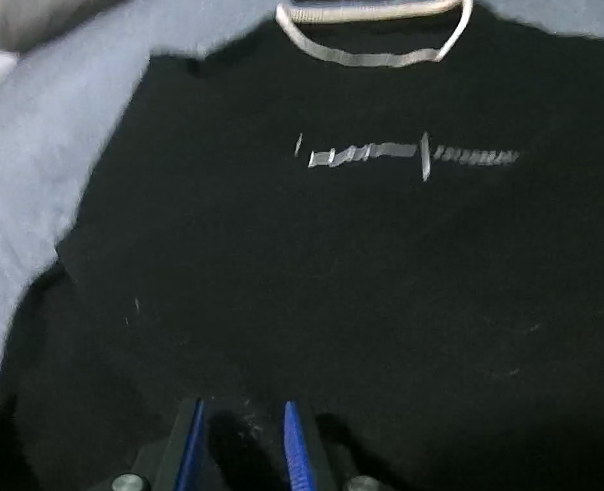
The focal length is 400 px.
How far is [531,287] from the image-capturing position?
0.14 m

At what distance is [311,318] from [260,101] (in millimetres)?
163

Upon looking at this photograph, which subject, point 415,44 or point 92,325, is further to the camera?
point 415,44

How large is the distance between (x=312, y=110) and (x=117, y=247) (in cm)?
14.5

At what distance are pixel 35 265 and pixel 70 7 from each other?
0.75 metres

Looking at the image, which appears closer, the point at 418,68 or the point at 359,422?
the point at 359,422

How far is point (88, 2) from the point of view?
2.147 feet

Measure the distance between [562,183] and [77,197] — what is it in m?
0.33

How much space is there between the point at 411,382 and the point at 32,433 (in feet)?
0.66

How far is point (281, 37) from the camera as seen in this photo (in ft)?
0.98

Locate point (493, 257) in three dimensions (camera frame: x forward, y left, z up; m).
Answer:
(0.155, -0.081, -0.002)

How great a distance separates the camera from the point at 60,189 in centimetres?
30.2

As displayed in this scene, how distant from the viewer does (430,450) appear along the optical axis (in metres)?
0.12

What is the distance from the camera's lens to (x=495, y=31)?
239 mm

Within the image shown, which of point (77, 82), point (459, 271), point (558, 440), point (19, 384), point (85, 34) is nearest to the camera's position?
point (558, 440)

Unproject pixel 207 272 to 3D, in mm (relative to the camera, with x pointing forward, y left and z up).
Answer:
(186, 45, -12)

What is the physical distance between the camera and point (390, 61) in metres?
0.27

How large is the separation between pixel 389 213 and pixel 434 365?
0.240 ft

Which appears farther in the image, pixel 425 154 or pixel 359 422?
pixel 425 154

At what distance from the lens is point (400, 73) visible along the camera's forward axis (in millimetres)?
253

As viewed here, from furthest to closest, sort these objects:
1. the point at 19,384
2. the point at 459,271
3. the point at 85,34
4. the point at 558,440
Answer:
the point at 85,34
the point at 19,384
the point at 459,271
the point at 558,440

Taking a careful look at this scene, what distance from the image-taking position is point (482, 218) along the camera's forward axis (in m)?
0.17

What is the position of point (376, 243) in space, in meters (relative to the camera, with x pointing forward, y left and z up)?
(0.173, -0.033, 0.002)
